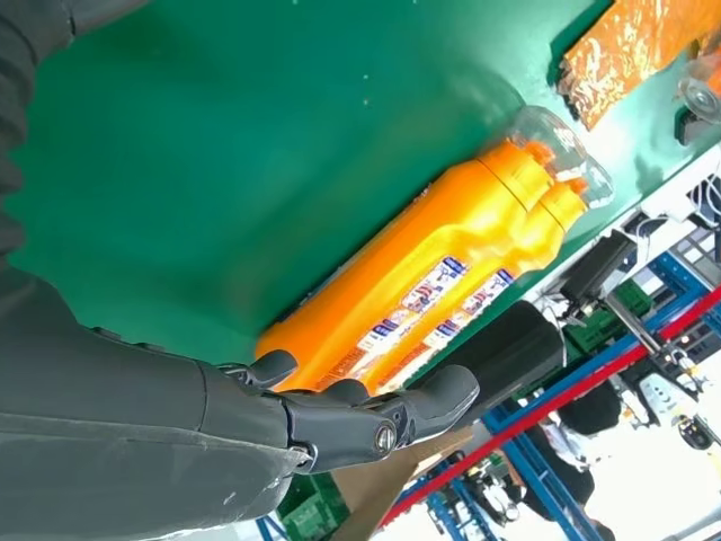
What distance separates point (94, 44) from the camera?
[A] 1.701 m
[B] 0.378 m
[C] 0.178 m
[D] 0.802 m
[C] 0.178 m
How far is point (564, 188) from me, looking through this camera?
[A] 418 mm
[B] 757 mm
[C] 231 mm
[A] 418 mm
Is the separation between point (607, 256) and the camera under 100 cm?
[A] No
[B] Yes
[B] Yes
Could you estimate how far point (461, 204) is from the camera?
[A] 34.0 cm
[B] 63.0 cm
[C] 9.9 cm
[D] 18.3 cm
[A] 34.0 cm
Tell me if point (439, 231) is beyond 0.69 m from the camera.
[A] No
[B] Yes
[A] No
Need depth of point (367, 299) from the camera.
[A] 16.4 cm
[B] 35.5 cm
[B] 35.5 cm
